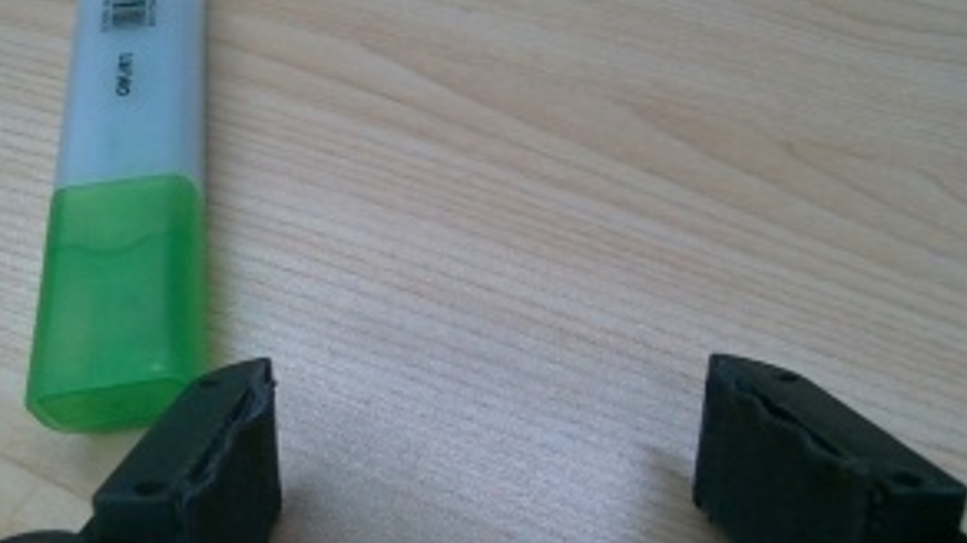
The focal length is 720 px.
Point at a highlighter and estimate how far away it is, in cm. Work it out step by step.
Location: (120, 316)
Edges: (54, 193), (200, 193)
Span in pixels = 200 - 54 = 146 px
Physical span ≈ 2.3 cm
Distance from the camera = focal length · physical span / span in pixels = 720 · 2.3 / 146 = 11.3 cm
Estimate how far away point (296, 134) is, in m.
0.148
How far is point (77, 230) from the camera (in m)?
0.114
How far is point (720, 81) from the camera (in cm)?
15.6
